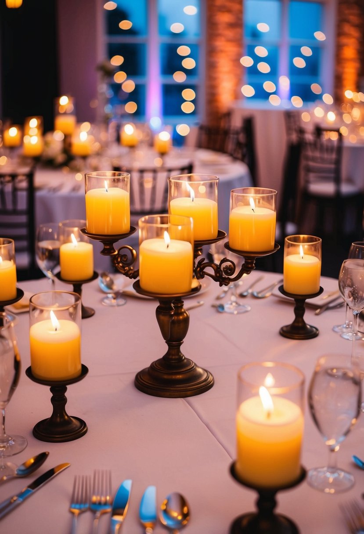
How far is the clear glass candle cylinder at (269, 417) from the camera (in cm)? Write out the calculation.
Edges: (270, 362), (268, 487)
Physical size ≈ 14.8 cm
Size in pixels = sqrt((270 - 268)^2 + (487 - 362)^2) = 125 px
Focal length ≈ 630 px
Distance from the camera = focal length * physical size / size in pixels = 630 * 14.8 / 125 = 74.6 cm
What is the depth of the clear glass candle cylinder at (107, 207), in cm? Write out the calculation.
Edges: (107, 171), (107, 235)
Physical size ≈ 12.6 cm
Size in pixels = 235 - 171 = 64 px
Distance from the camera = focal length * physical size / size in pixels = 630 * 12.6 / 64 = 124.0 cm
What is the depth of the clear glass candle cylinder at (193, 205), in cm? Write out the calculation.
Edges: (195, 173), (195, 241)
Physical size ≈ 13.5 cm
Size in pixels = 241 - 173 = 68 px
Distance from the camera = focal length * physical size / size in pixels = 630 * 13.5 / 68 = 125.1 cm
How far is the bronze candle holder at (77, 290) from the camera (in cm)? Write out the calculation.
Edges: (93, 272), (92, 316)
Physical size ≈ 11.2 cm
Size in pixels = sqrt((93 - 92)^2 + (316 - 272)^2) = 44 px
Distance from the camera = focal length * physical size / size in pixels = 630 * 11.2 / 44 = 160.4 cm
